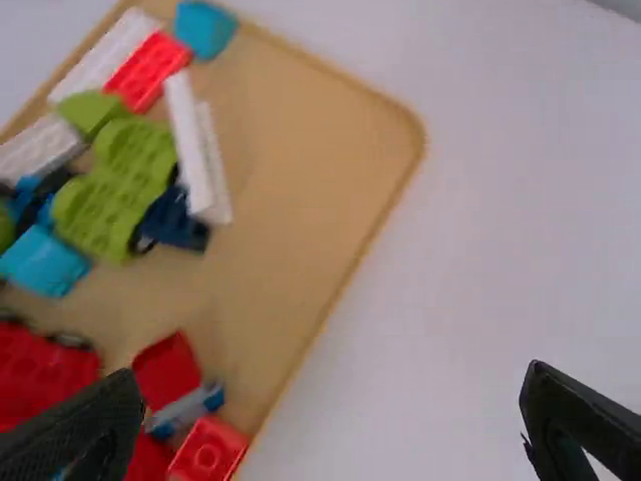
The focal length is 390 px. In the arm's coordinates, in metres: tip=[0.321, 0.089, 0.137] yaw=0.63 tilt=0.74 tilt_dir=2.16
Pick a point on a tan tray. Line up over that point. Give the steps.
Tan tray: at (300, 179)
Where the gripper would land: (320, 368)
Gap right in the picture ≈ -0.014 m
Gap up in the picture ≈ 0.132 m
Picture right, in the arm's axes = (cos(yaw), sin(yaw)) = (cos(0.63), sin(0.63)) = (0.808, 0.589)
Picture up, in the arm's axes = (-sin(yaw), cos(yaw)) = (-0.589, 0.808)
Move = gap right × picture right + gap up × picture up = -0.014 × (0.808, 0.589) + 0.132 × (-0.589, 0.808) = (-0.089, 0.098) m
New position = tip + move = (0.321, 0.089) + (-0.089, 0.098) = (0.232, 0.187) m
Distance to move = √((-0.089)² + 0.098²) = 0.132 m
Lined up already (within 0.02 m)? 0.132 ≥ 0.02, so no
